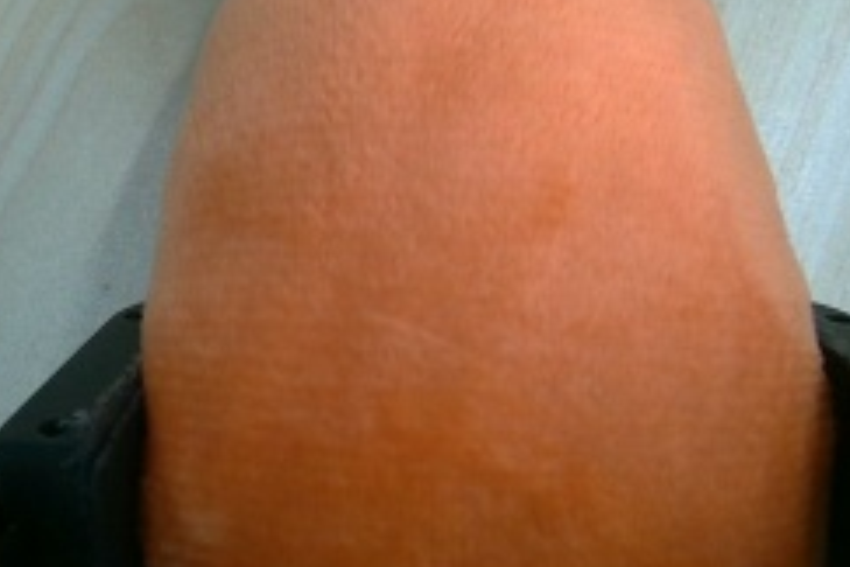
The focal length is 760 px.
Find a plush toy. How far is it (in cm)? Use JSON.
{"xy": [473, 222], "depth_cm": 6.4}
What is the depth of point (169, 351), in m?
0.072
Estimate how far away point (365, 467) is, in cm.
6.3
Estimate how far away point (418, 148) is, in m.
0.066
